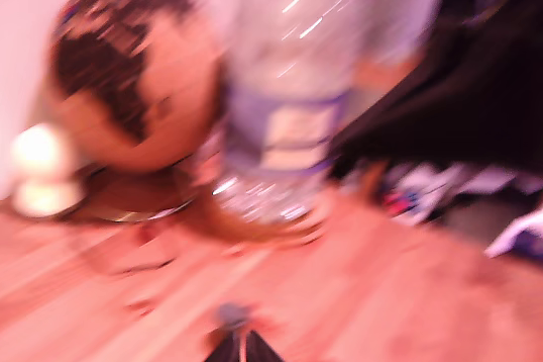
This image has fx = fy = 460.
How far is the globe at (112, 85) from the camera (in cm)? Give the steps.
Physical size ~ 20.8 cm
Opposite edges: (47, 85), (221, 85)
Size in pixels = 221 - 47 = 174 px
Distance = focal length * physical size / size in pixels = 460 * 20.8 / 174 = 55.0 cm
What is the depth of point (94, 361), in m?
0.446
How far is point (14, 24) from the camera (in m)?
0.567
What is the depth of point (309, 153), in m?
0.563
